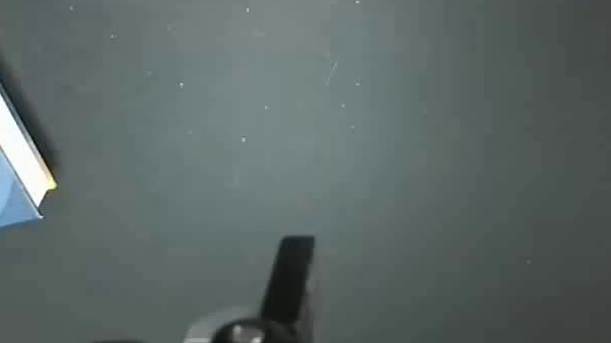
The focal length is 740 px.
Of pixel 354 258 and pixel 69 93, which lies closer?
pixel 69 93

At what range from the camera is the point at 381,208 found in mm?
555

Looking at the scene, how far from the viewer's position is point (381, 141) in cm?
52.5

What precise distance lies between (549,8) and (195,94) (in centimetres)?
24.2

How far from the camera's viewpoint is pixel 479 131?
1.682 ft

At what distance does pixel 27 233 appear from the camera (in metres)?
0.59

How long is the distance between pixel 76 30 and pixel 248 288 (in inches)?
9.27

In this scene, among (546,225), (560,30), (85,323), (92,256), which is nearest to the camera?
(560,30)

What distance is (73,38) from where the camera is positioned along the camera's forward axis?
50.5 cm

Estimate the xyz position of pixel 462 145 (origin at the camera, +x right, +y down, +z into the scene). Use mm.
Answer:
(111, -18, 520)

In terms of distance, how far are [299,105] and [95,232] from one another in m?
0.20

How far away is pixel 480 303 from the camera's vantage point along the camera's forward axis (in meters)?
0.60

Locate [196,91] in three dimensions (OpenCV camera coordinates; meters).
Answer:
(-0.073, -0.054, 0.517)

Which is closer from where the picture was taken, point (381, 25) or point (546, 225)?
point (381, 25)

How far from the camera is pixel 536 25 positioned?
47.0 centimetres

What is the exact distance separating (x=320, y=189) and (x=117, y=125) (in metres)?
0.15

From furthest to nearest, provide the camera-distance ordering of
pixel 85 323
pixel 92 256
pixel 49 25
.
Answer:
pixel 85 323 → pixel 92 256 → pixel 49 25

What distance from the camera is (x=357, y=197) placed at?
0.55 metres

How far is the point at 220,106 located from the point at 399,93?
0.403 ft

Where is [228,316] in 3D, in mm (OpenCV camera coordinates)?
(-60, 116, 607)

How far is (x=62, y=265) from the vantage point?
23.93 inches

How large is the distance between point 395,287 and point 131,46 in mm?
271

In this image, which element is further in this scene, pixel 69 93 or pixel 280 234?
pixel 280 234
